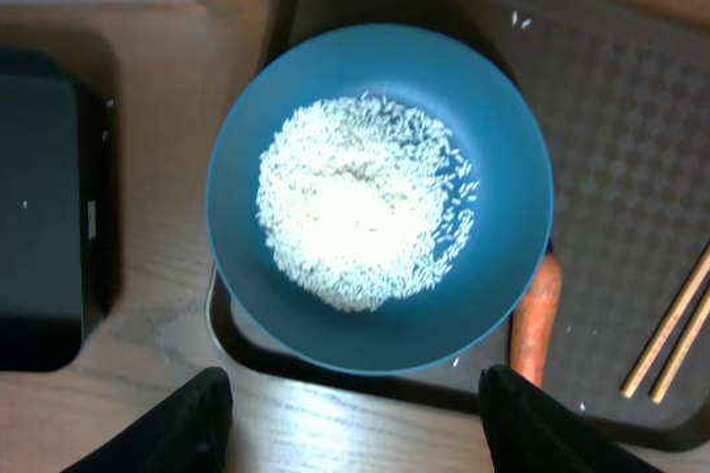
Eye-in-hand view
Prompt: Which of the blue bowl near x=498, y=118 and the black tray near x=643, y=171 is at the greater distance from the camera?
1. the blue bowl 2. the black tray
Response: 2. the black tray

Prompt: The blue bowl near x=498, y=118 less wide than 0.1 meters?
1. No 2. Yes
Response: 1. No

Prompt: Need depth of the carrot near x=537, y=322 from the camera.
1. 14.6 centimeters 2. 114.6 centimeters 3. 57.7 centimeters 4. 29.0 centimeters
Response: 4. 29.0 centimeters

